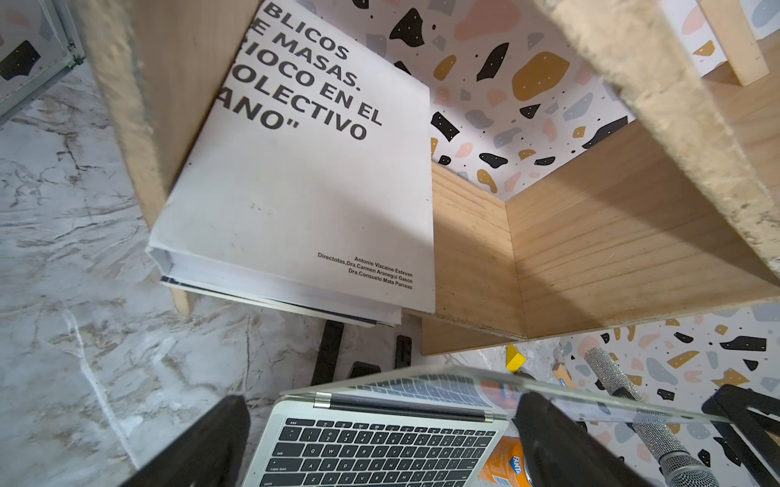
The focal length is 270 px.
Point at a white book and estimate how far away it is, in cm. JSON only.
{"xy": [293, 224], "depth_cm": 15.1}
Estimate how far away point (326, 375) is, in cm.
39.1
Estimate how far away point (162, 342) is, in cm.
32.8
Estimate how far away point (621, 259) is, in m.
0.271
